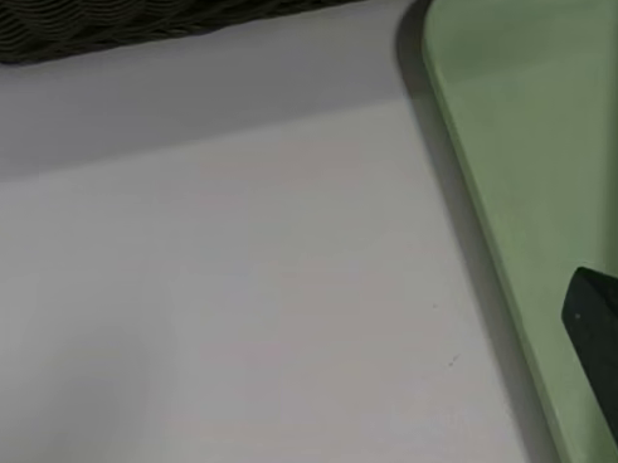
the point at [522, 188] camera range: 0.32 m
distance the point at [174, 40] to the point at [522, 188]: 0.15 m
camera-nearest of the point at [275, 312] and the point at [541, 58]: the point at [275, 312]
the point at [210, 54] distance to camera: 0.33 m
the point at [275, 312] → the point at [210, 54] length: 0.11 m
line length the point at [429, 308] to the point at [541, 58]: 0.12 m
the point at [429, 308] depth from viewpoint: 0.30 m
